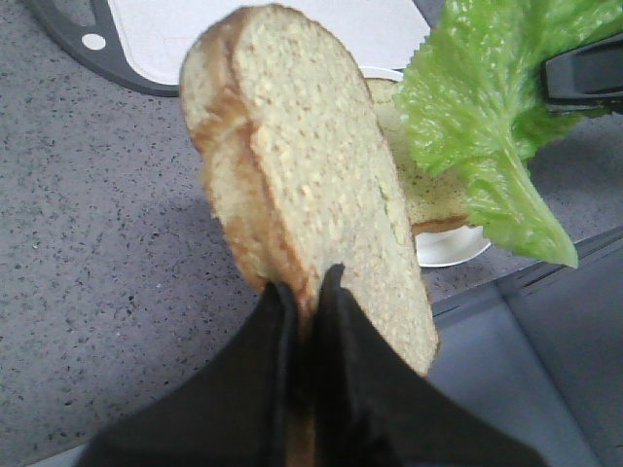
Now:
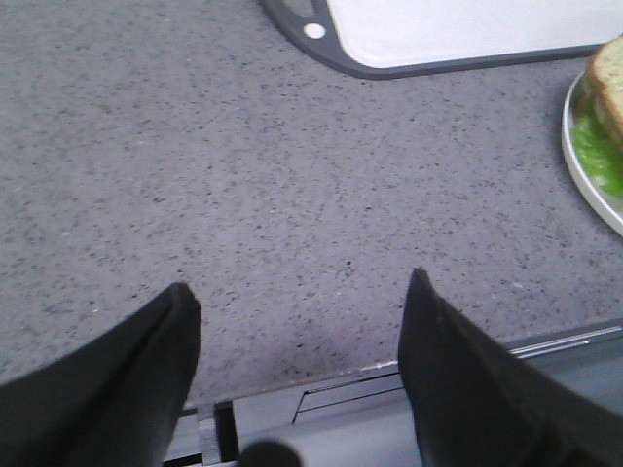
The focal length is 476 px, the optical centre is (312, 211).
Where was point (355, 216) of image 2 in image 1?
[140, 244]
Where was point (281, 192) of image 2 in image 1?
[48, 223]
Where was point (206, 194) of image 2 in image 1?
out of view
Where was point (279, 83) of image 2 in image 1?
[49, 97]
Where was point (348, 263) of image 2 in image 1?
[131, 298]
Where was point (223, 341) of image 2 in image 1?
out of view
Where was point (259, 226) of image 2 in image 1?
[17, 265]
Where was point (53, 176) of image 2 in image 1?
out of view
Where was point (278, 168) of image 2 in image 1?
[46, 195]
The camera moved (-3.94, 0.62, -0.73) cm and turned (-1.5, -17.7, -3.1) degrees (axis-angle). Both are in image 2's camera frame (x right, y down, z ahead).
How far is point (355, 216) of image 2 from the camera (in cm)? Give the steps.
Match in image 1: (140, 244)
Lens distortion: small
Without the rotation = (140, 244) rotated by (1.5, 17.7, 3.1) degrees = (293, 225)
Parallax in x = 293 - 355 = -62 px
Pixels from centre = 293 - 312 = -19 px
Depth = (focal length * move right - pixels from centre * move ahead) / parallax = (476 * (-3.94) - (-19) * (-0.73)) / (-62) = (-1875.44 - 13.87) / (-62) = -1889.31 / (-62) = 30.5 cm
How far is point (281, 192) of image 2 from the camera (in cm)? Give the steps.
Match in image 1: (48, 223)
Lens distortion: small
Without the rotation = (48, 223) rotated by (1.5, 17.7, 3.1) degrees = (217, 201)
Parallax in x = 217 - 281 = -64 px
Pixels from centre = 217 - 312 = -95 px
Depth = (focal length * move right - pixels from centre * move ahead) / parallax = (476 * (-3.94) - (-95) * (-0.73)) / (-64) = (-1875.44 - 69.35) / (-64) = -1944.79 / (-64) = 30.4 cm
